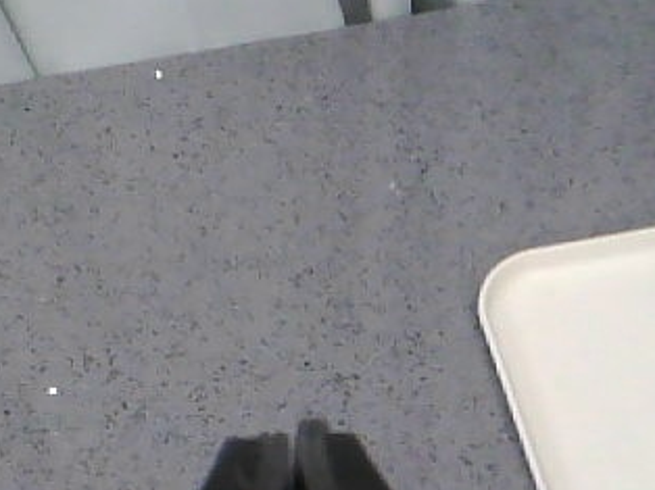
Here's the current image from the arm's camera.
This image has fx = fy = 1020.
> what is distance between the plate at column 643, row 441 and the point at column 1, row 257
Measure in centimetres.
33.0
> How much depth separates the plate at column 643, row 441 from the point at column 576, row 5 (centimetres)?
18.3
> What distance separates the point at column 576, row 5 from the point at column 585, row 355 (centimetres)?
25.2
